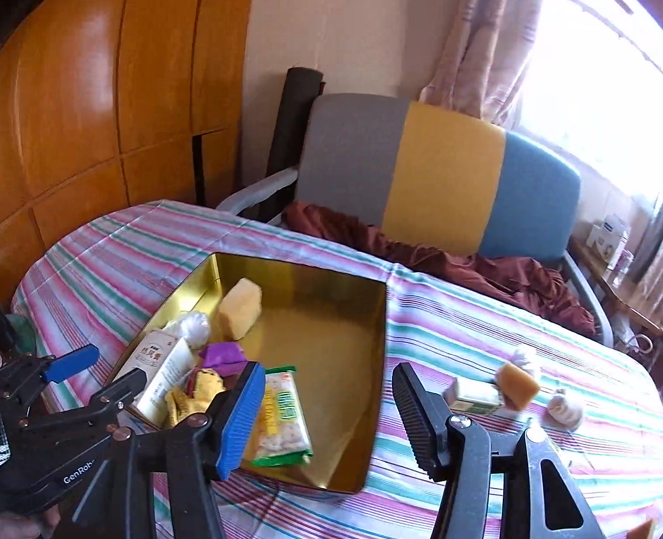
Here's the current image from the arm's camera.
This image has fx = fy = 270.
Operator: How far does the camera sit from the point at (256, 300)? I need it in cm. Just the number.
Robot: 32.9
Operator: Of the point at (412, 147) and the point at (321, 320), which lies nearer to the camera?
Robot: point at (321, 320)
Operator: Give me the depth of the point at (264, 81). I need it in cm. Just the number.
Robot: 113.0
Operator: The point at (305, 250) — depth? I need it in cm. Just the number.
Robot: 51.5
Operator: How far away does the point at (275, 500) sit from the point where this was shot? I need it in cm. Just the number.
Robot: 17.1
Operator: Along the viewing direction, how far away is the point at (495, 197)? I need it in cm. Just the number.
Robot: 81.3
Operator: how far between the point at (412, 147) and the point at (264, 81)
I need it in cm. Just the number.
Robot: 87.3
